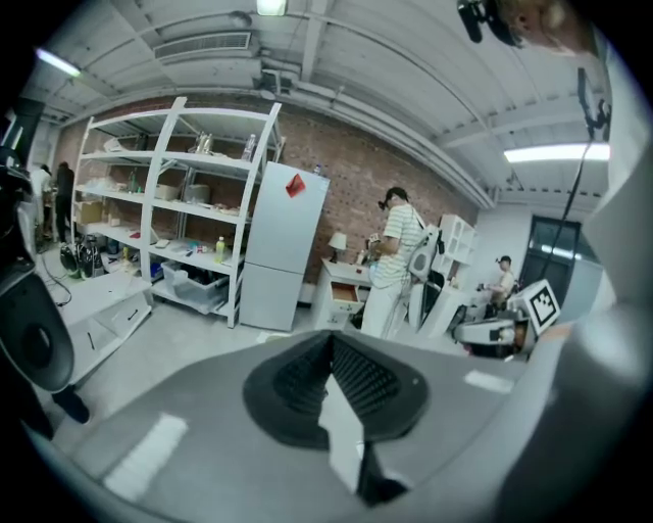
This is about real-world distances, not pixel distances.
Straight-line distance, the spot at column 408, row 164 to the spot at column 389, row 235: 178.5cm.
The range from the camera to the spot at column 375, row 214 is 209.7cm.
The direct distance between the spot at column 217, row 280 and the spot at column 241, row 212 works out to 63.3cm.
Depth-wise, of the spot at column 408, row 164 and the spot at column 241, row 212, the nearer is the spot at column 241, row 212.
As the crow flies, the spot at column 375, row 214 to the spot at column 327, row 135 is 125.3cm.
